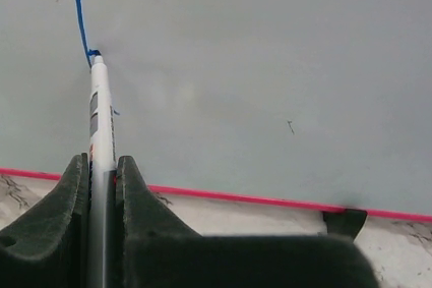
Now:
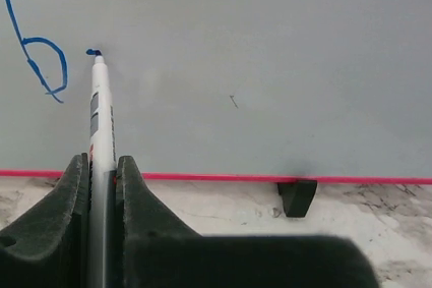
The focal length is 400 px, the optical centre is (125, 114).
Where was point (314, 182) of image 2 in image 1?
[364, 213]
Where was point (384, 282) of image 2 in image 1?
out of view
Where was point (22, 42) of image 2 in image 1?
[88, 53]
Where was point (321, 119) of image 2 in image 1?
[378, 147]
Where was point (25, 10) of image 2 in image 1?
[96, 22]
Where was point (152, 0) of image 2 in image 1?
[223, 19]
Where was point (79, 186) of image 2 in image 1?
on the gripper
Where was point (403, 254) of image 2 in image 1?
out of view
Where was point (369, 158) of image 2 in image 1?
[424, 190]
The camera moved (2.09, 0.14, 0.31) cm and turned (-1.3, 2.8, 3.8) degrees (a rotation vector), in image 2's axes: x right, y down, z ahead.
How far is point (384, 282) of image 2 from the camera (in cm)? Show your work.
In image 1: out of view, so can't triangulate
Depth ≈ 25.8 cm
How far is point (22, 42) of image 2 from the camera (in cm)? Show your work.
In image 1: (88, 53)
Lens distortion: small
With the camera's turn undone = (88, 53) rotated by (1.3, -2.8, -3.8) degrees = (64, 47)
Disparity in x = 64 − 22 = 42 px
Pixels from centre = 64 − 125 = -61 px
Depth = (focal length × move right − pixels from centre × move ahead) ÷ disparity = (400 × 2.09 − (-61) × 0.31) ÷ 42 = (836 − (-18.91)) ÷ 42 = 854.91 ÷ 42 = 20.4 cm
